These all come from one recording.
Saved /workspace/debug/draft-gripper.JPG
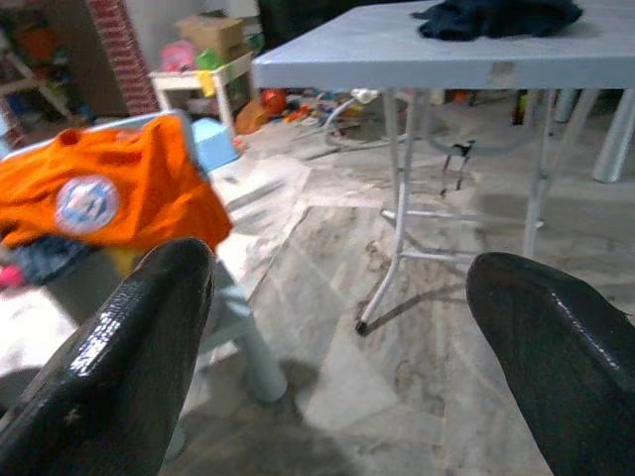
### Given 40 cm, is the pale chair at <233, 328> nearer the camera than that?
Nope

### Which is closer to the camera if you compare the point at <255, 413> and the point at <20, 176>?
point at <20, 176>

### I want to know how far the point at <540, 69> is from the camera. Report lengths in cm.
53.7

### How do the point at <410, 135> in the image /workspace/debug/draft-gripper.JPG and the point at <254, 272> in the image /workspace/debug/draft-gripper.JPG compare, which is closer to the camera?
point at <410, 135> in the image /workspace/debug/draft-gripper.JPG

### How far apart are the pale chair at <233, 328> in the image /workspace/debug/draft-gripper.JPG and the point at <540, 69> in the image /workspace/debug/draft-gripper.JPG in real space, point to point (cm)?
67.2

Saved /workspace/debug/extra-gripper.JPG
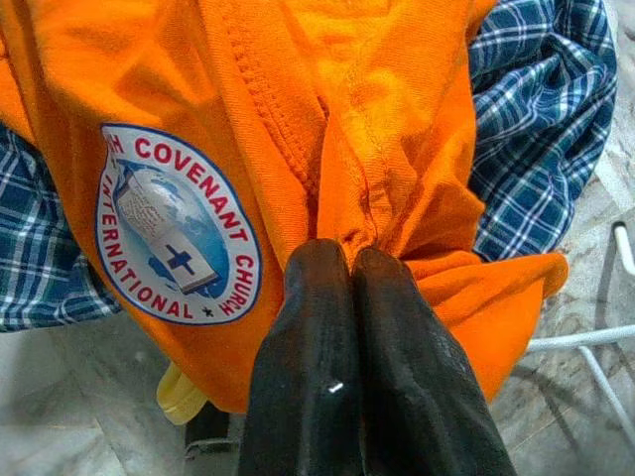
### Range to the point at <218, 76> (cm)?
10.9

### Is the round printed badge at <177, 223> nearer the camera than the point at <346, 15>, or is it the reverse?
point at <346, 15>

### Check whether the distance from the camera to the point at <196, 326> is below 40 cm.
Yep

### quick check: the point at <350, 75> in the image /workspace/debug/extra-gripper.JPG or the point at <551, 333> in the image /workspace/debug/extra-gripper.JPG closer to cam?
point at <350, 75> in the image /workspace/debug/extra-gripper.JPG

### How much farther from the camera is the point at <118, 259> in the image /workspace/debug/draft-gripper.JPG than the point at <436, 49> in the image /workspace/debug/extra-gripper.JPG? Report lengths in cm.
41.1

